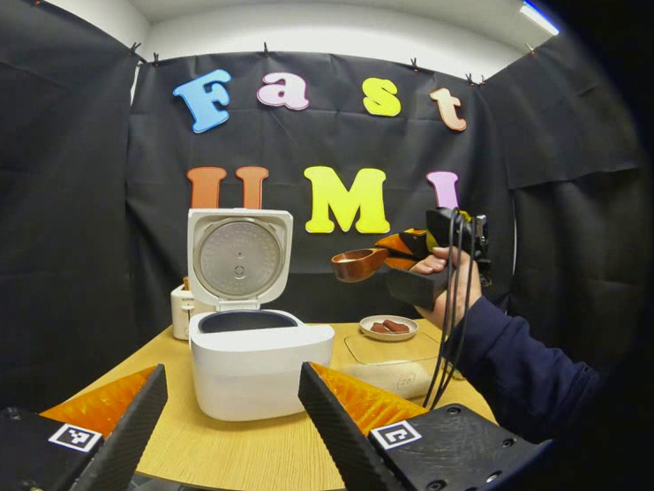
What's the depth to point [312, 293]?
It's roughly 108.8 cm from the lens.
What is the depth value of point [194, 179]?
100.4 cm.
Point [266, 296] to point [330, 60], how far?
Around 127.9 cm, point to point.
From where this photo was taken, how far away is point [266, 296]?
Depth: 63.7 cm.
What's the range from the camera to point [269, 109]?
Maybe 108.4 cm.
